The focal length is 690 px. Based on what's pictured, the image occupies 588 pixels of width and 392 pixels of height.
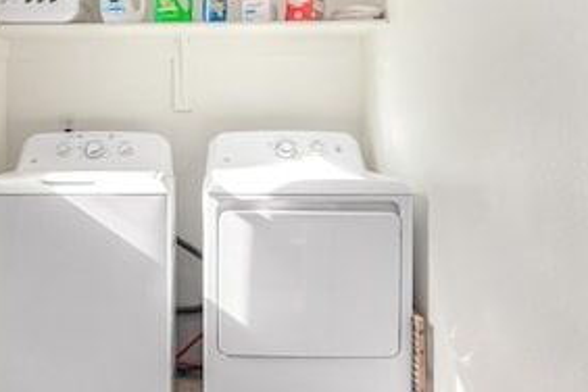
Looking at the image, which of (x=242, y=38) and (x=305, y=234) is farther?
(x=242, y=38)

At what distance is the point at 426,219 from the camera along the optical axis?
2.38 meters

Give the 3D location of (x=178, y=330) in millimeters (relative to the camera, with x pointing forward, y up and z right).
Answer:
(3100, -592, -524)

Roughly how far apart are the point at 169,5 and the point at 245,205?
0.94 metres

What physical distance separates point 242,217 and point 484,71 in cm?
89

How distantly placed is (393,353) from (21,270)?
1.23 metres

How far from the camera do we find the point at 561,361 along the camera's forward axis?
1.48 metres

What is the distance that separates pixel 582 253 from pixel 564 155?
19 centimetres

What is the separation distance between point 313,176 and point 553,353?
106 cm

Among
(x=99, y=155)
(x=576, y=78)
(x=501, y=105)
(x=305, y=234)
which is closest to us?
(x=576, y=78)

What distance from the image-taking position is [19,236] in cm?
216

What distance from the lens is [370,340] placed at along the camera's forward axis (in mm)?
2336

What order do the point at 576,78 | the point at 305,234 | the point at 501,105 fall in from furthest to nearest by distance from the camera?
the point at 305,234 > the point at 501,105 > the point at 576,78

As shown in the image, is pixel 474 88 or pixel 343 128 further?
pixel 343 128

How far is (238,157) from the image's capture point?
2822mm

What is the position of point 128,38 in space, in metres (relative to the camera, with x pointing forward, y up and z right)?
(2.89, 0.69, -0.72)

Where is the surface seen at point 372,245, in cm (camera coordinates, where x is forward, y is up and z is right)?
(231, -15, 24)

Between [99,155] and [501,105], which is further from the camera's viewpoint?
[99,155]

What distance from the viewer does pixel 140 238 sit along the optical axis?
223cm

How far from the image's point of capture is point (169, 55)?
2961 mm

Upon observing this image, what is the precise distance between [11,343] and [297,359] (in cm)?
93

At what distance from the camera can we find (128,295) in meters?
2.23

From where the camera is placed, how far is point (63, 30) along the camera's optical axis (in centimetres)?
256
